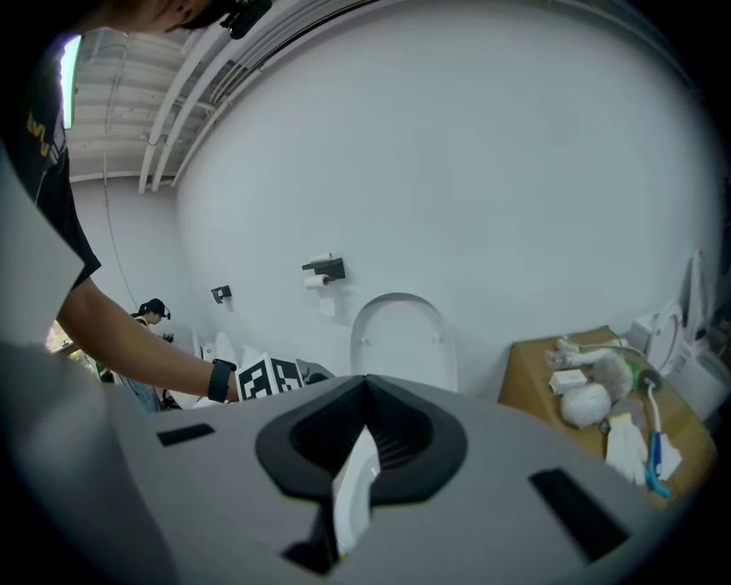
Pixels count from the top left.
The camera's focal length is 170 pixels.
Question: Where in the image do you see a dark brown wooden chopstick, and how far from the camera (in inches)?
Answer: not in this picture

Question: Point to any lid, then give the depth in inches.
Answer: <400, 337>, 22 inches

